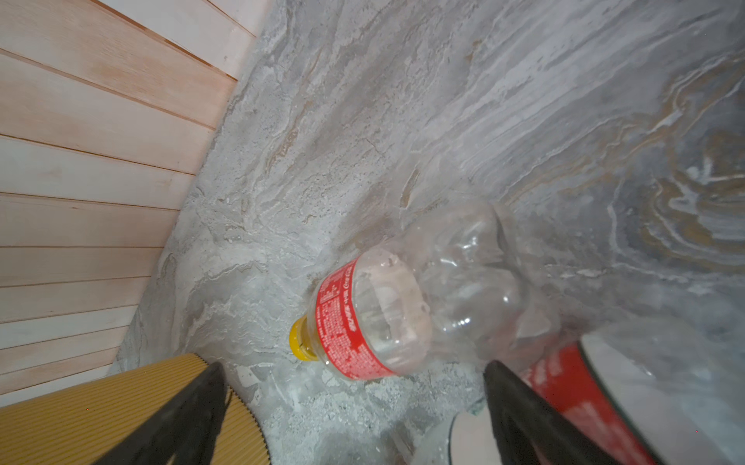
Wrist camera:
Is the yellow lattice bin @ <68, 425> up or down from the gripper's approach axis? Down.
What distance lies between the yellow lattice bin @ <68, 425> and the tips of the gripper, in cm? 25.8cm.
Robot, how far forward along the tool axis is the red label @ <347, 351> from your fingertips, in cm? 2.9cm.
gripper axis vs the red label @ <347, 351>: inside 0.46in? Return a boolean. False
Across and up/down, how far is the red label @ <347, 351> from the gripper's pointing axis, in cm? Left by 0.6cm / down by 2.2cm.
